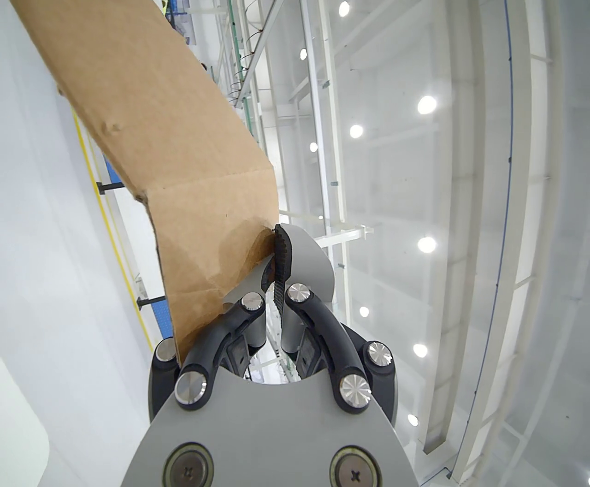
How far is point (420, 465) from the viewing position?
4285mm

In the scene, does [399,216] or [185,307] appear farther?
[399,216]

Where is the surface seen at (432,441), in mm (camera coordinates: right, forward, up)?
(3335, 4288, -4291)

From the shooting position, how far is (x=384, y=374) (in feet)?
0.220

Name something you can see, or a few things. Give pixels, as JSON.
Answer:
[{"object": "cardboard", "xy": [151, 139]}]

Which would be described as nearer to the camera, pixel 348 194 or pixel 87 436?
pixel 87 436

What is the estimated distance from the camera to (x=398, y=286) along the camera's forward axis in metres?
4.053

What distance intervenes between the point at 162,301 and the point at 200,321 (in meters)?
3.211

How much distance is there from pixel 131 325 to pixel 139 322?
24.9 cm

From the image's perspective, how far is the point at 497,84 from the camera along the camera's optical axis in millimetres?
2147

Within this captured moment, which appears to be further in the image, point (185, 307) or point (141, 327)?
point (141, 327)

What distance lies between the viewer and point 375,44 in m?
3.150

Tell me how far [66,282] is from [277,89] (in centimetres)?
498.4

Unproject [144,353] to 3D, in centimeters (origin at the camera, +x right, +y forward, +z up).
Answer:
(-149.6, 248.2, -128.1)

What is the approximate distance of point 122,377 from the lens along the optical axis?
1.927m

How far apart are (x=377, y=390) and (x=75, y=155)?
9.072 ft

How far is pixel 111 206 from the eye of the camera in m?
2.466

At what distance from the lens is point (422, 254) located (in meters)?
3.508
